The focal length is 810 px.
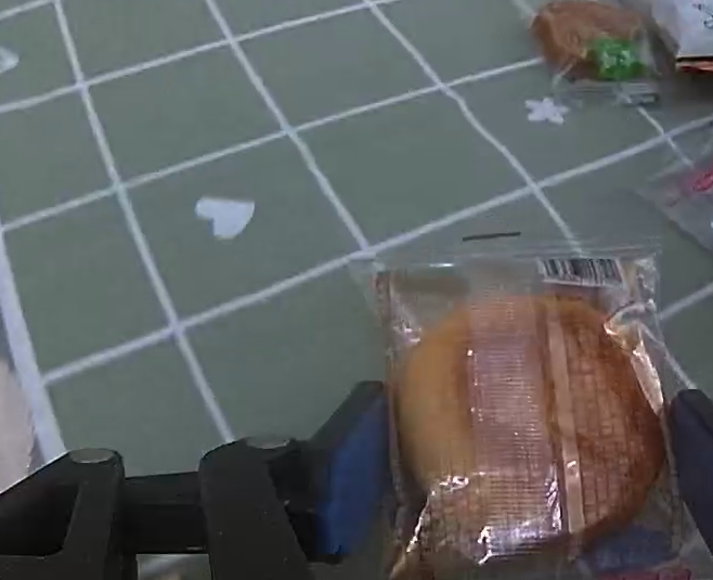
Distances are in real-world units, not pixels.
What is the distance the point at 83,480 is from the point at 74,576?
2.1cm

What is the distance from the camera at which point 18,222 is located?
197mm

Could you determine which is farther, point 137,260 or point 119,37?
point 119,37

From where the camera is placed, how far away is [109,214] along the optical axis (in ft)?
0.655

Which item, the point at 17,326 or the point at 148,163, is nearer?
the point at 17,326

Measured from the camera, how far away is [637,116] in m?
0.230

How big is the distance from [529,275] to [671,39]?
4.95 inches

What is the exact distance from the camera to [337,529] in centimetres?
10.2

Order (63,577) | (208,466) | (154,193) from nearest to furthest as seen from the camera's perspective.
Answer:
(63,577), (208,466), (154,193)

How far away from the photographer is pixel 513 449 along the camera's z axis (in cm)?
12.9

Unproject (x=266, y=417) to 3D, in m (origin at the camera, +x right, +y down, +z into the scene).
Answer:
(-0.020, 0.027, 0.170)

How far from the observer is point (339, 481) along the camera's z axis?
0.349 feet

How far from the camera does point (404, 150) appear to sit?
0.712ft

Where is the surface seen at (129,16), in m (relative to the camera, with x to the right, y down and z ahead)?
(-0.077, -0.086, 0.248)

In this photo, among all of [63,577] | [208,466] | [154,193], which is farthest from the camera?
[154,193]

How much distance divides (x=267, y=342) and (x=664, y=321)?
0.310 ft

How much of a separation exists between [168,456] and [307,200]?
0.076 m

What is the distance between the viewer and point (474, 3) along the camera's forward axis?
0.259 meters

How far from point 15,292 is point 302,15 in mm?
128

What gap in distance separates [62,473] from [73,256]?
106 mm

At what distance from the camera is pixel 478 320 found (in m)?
0.143

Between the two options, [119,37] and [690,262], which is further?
[119,37]

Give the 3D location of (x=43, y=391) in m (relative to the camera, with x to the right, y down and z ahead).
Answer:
(-0.070, 0.023, 0.170)
